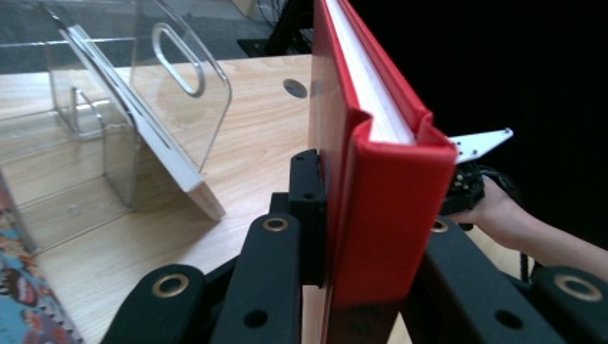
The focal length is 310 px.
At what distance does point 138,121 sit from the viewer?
0.767 feet

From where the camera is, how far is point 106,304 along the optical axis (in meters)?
0.257

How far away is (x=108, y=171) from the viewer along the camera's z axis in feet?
1.034

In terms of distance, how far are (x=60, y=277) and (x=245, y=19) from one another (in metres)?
2.126

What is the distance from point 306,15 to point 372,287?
182.3 centimetres

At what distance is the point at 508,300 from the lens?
5.2 centimetres

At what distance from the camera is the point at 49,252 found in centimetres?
25.9

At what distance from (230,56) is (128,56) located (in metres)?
1.523

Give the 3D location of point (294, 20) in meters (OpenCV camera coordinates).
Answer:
(-0.048, -0.819, 1.683)

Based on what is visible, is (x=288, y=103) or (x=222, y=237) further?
(x=288, y=103)

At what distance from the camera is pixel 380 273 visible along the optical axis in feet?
0.200

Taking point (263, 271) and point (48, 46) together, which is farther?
point (48, 46)

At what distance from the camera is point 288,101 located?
538mm

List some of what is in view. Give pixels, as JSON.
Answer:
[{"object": "clear acrylic stand", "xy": [144, 92]}]

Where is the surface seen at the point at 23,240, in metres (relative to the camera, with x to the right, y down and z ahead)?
(-0.230, 0.056, 0.254)

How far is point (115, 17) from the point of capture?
0.295m

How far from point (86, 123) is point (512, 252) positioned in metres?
0.704

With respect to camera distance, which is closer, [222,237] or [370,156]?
[370,156]
